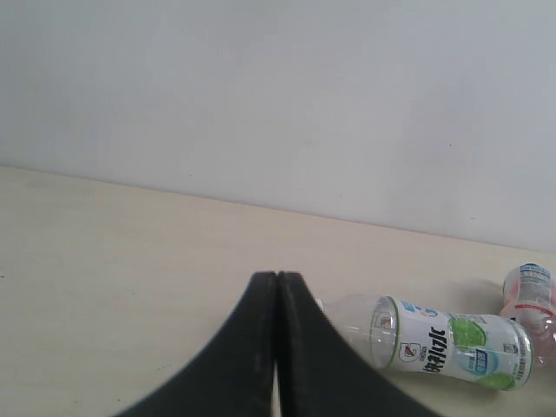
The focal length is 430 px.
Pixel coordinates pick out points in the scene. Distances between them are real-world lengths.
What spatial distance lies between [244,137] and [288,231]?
0.16 metres

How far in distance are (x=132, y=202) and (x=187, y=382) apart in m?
0.59

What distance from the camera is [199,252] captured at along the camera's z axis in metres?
0.54

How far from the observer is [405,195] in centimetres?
72.2

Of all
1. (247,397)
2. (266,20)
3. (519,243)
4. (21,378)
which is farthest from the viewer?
(519,243)

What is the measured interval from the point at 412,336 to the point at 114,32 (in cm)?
51.9

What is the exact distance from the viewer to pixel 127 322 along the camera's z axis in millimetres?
408

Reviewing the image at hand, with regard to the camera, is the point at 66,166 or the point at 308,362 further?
the point at 66,166

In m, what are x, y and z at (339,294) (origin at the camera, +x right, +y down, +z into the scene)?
(0.077, 0.130, 0.525)

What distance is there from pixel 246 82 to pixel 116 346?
0.39 meters

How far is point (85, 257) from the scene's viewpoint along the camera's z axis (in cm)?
48.6

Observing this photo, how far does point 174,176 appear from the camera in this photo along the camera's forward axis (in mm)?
684

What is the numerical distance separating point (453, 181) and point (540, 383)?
33.8cm

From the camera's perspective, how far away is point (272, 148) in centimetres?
66.9

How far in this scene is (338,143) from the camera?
2.202ft

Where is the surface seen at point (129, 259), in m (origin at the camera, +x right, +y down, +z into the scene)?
(-0.171, 0.082, 0.500)

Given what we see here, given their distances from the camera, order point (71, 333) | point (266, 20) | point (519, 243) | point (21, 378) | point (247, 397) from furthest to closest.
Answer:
point (519, 243) → point (266, 20) → point (71, 333) → point (21, 378) → point (247, 397)

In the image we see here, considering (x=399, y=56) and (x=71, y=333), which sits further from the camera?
(x=399, y=56)

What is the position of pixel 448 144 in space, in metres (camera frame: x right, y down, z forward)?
(0.273, -0.070, 0.681)

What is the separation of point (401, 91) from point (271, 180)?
0.24 meters

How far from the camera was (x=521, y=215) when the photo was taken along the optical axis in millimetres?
750

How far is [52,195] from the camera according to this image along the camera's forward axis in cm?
59.9

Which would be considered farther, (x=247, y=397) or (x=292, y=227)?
(x=292, y=227)
